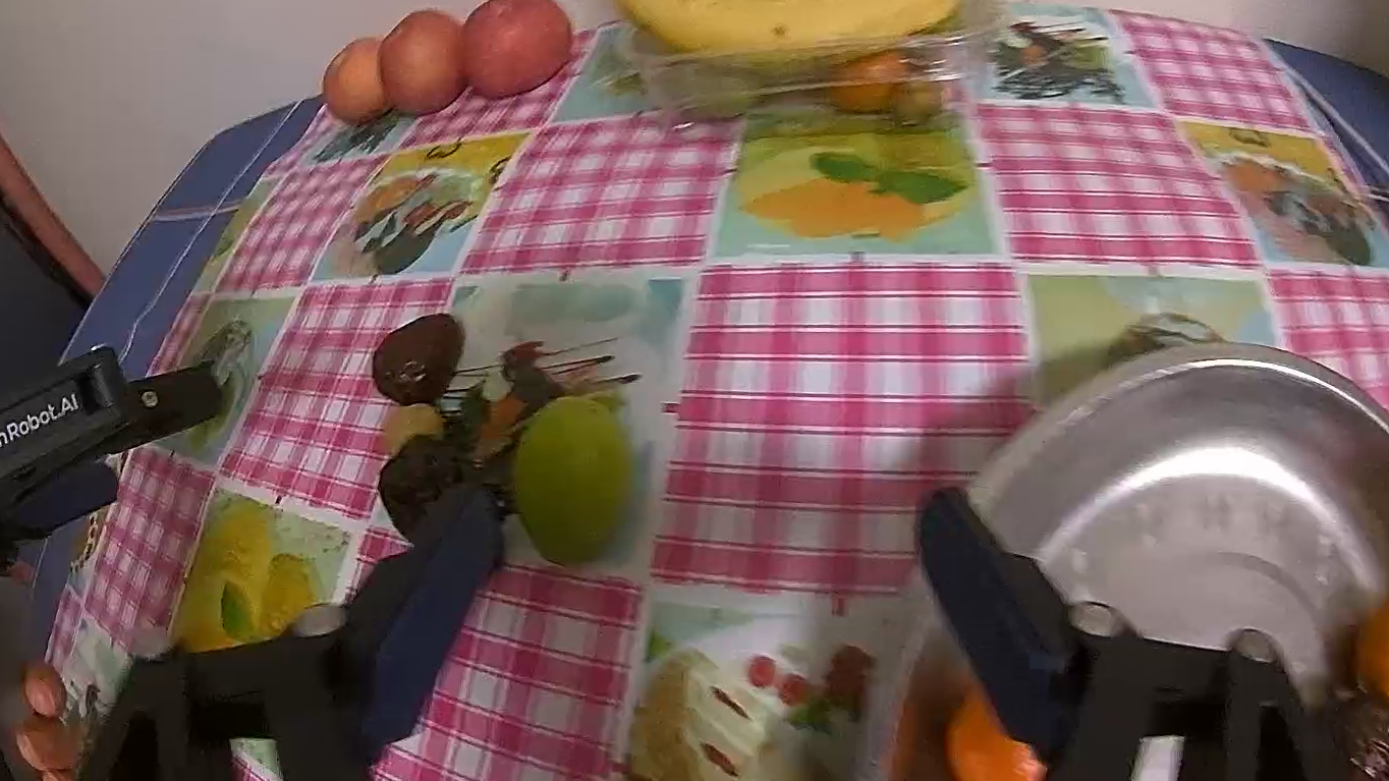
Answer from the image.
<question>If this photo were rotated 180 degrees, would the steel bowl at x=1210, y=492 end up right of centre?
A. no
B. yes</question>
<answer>A</answer>
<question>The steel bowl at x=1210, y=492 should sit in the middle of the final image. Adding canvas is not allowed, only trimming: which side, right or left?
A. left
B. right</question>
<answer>A</answer>
